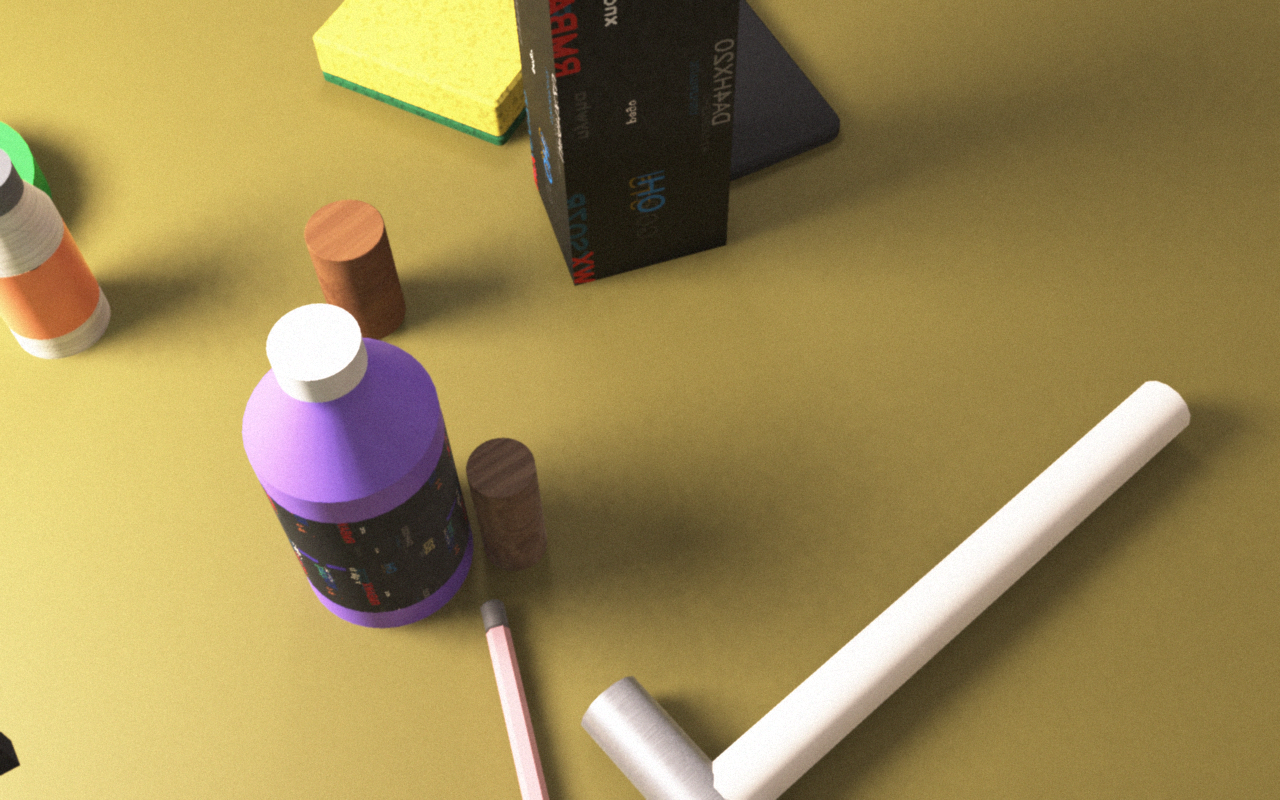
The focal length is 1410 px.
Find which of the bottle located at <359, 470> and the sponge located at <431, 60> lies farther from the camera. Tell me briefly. the sponge
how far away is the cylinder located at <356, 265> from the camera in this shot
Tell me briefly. 58.8 cm, roughly.
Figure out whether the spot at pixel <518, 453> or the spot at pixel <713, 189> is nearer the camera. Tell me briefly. The spot at pixel <518, 453>, by the look of it.
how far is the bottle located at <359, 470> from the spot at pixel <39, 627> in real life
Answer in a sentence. It's about 18.5 cm.
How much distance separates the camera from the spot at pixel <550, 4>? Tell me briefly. Roughly 50.8 cm.
